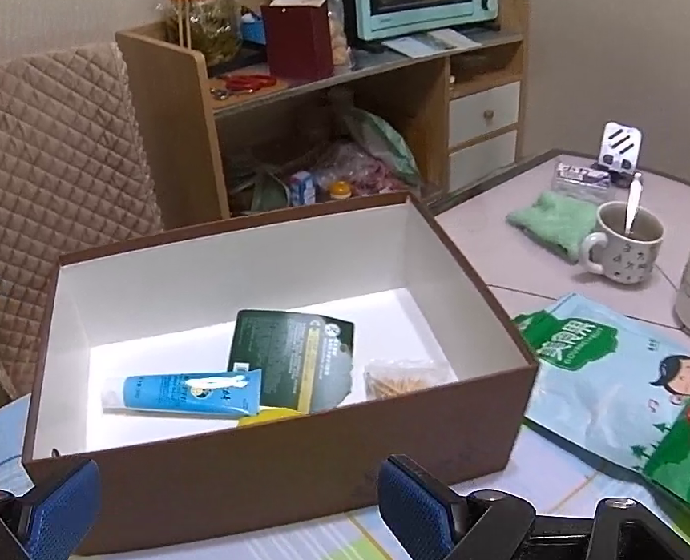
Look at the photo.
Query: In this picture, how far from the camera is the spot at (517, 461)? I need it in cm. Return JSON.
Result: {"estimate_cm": 45.7}
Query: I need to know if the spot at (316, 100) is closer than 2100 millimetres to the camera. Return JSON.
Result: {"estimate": true}
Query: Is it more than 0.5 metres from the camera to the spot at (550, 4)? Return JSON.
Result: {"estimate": true}
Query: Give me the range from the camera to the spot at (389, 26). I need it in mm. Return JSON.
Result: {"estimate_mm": 1227}
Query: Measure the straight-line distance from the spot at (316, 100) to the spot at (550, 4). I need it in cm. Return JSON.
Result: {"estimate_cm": 66.4}
